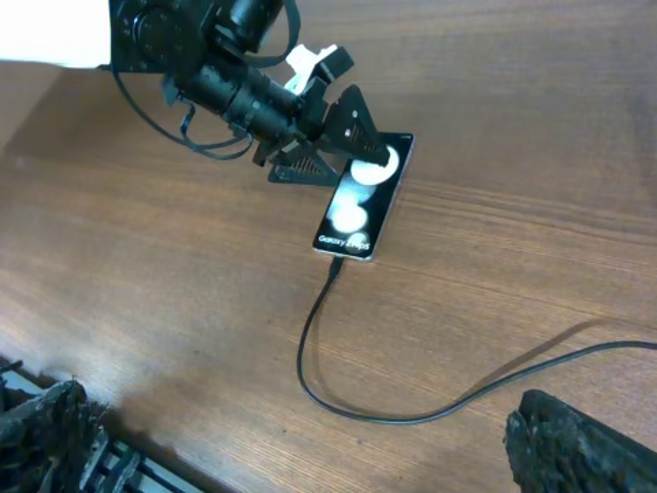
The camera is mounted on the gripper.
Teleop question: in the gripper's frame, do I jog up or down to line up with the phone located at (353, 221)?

down

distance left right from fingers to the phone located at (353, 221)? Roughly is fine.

right by 5 cm

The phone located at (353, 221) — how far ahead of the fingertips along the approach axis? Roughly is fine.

38 cm

